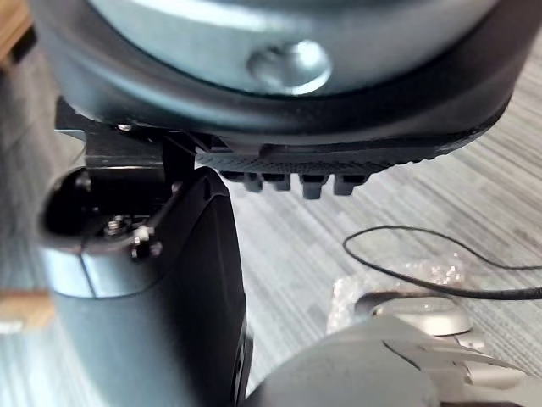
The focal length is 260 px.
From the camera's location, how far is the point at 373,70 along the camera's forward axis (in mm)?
47

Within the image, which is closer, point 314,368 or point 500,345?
point 314,368

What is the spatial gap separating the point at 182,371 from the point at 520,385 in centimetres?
13.0

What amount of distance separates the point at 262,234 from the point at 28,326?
1105mm

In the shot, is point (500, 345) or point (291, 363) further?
point (500, 345)

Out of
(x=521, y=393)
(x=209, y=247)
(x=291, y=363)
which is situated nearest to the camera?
(x=209, y=247)

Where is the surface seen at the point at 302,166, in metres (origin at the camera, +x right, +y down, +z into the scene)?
(0.008, -0.012, 0.076)

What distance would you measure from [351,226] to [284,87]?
58.8 centimetres

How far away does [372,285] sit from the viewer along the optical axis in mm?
573

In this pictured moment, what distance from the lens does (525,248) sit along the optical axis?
1.598ft

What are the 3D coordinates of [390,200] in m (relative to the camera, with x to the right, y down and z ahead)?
(0.260, -0.016, 0.581)

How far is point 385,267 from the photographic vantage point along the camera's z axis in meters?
0.569

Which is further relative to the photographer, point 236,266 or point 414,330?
point 414,330

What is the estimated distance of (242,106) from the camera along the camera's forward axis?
0.161ft

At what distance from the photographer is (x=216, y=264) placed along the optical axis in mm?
63

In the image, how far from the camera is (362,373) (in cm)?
9.4

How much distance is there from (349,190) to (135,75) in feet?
0.262

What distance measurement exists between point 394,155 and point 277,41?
4.4cm

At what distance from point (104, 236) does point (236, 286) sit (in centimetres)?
3.8

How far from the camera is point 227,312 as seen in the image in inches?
2.65

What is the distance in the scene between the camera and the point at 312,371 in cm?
12.8

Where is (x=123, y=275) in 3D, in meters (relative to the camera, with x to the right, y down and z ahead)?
(-0.026, 0.012, 0.044)

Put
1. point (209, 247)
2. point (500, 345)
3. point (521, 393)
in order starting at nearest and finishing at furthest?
point (209, 247) → point (521, 393) → point (500, 345)
